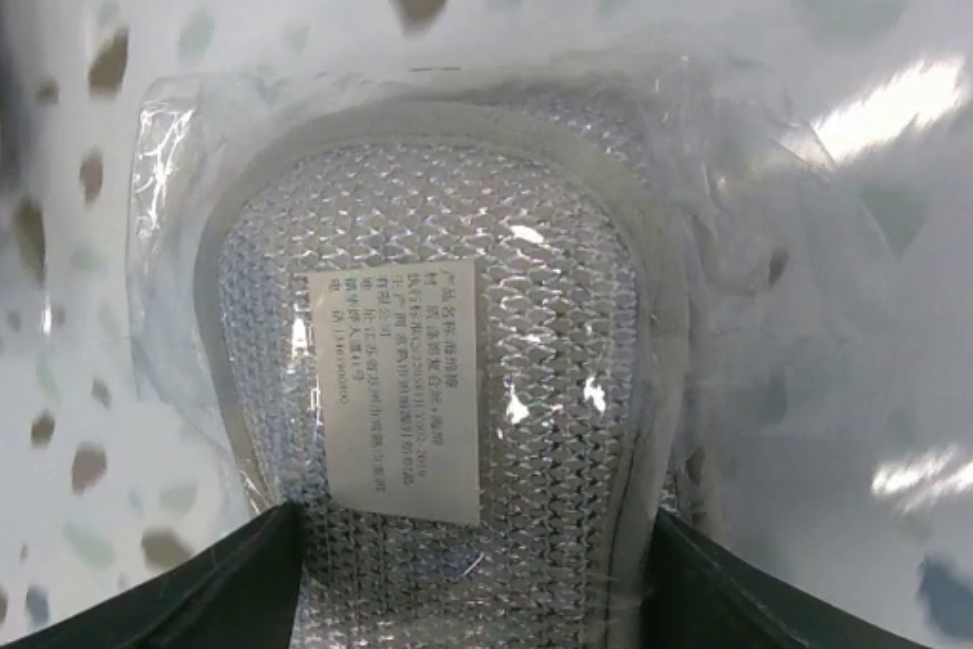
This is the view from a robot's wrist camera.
[INFO] the small white label seen at column 395, row 329 longest visible dimension: 0.040 meters.
